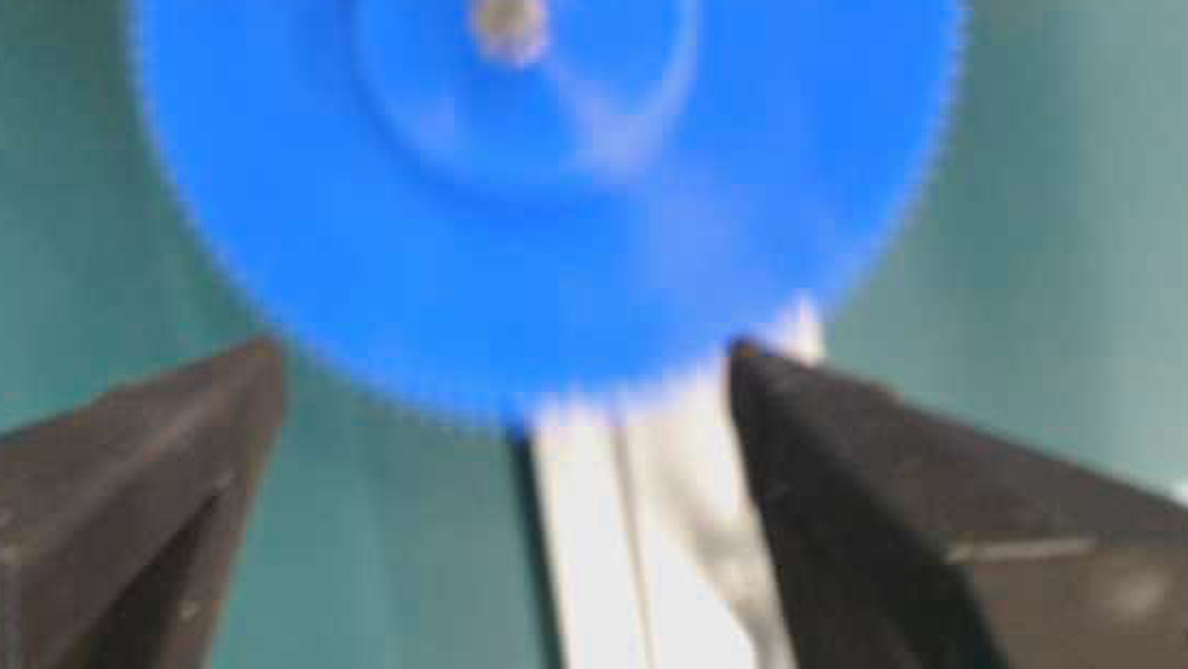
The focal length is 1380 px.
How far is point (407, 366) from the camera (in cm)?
27.0
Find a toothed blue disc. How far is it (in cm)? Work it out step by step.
Position in the image: (531, 94)
Endpoints: (150, 113), (940, 113)
Apparent size = 940 − 150 = 790 px
Physical size ≈ 14.9 cm
Distance = focal length × physical size ÷ apparent size = 1380 × 14.9 ÷ 790 = 26.0 cm
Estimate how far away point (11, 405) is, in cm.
33.0
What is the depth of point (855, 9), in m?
0.252
